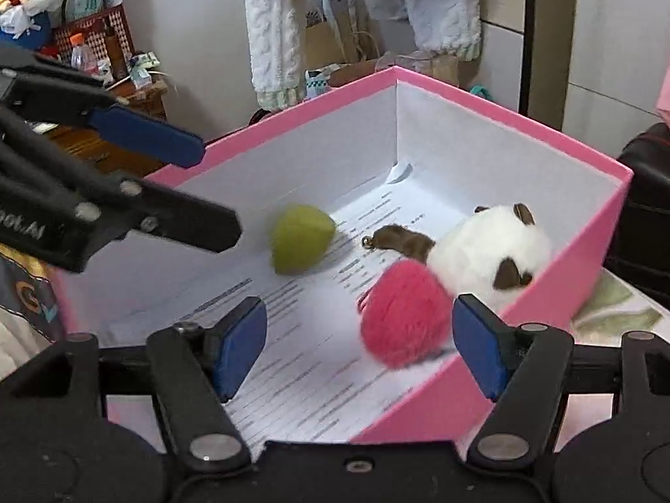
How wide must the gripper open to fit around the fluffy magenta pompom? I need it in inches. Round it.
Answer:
2 inches
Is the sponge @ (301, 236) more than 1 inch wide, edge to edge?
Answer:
yes
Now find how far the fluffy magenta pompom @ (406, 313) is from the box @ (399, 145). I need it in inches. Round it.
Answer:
7 inches
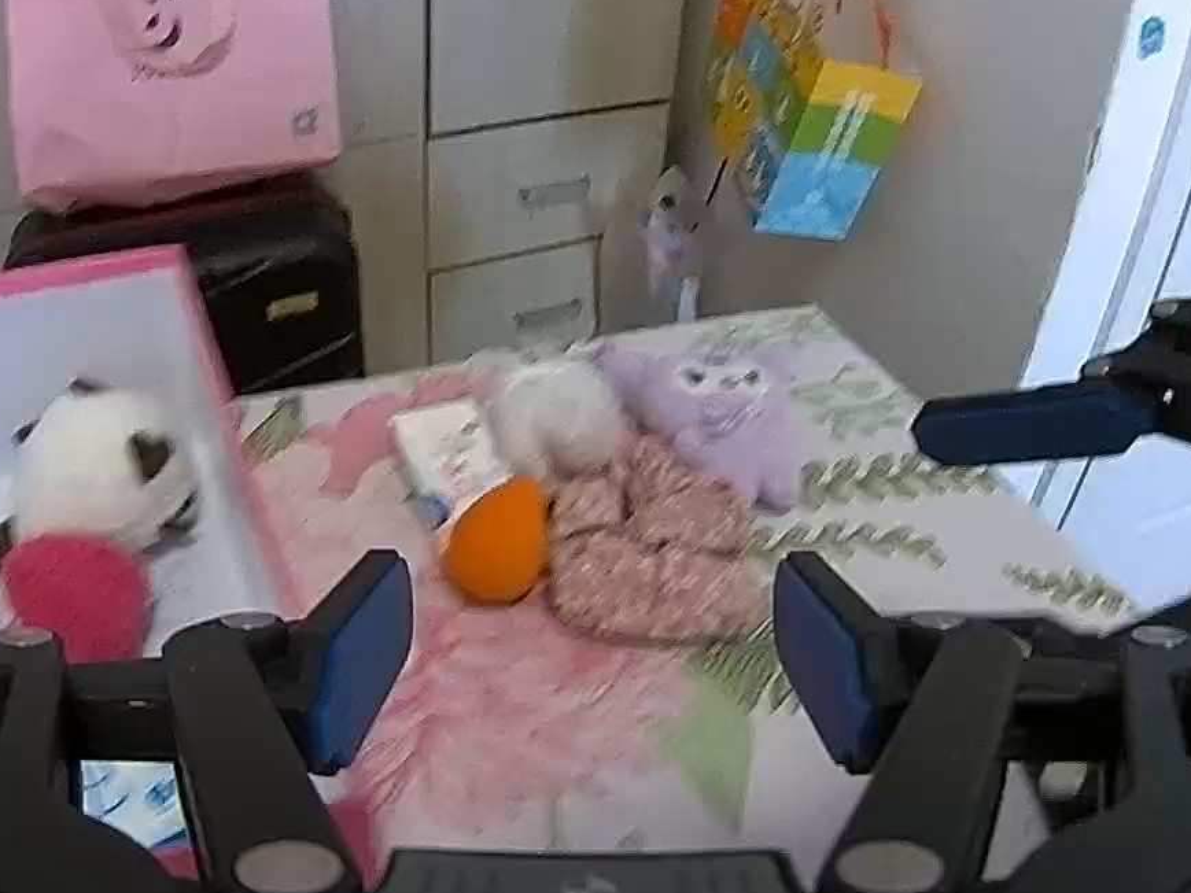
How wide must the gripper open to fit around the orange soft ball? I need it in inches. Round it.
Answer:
2 inches
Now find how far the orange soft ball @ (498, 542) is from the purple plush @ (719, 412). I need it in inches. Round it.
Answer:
5 inches
